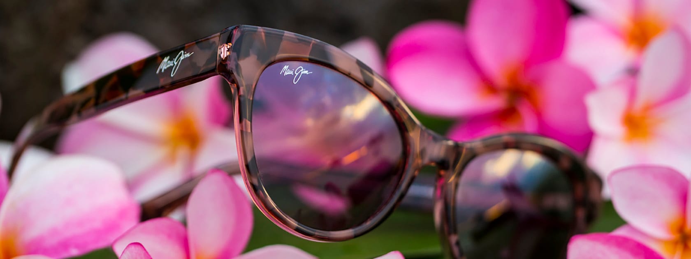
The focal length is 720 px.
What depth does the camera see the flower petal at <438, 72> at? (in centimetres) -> 23.4
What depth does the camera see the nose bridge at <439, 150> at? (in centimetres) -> 20.0
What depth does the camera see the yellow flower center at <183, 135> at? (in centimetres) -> 25.2
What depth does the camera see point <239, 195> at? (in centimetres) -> 17.0
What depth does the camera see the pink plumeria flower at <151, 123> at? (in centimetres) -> 24.9
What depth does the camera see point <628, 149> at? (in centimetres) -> 21.3
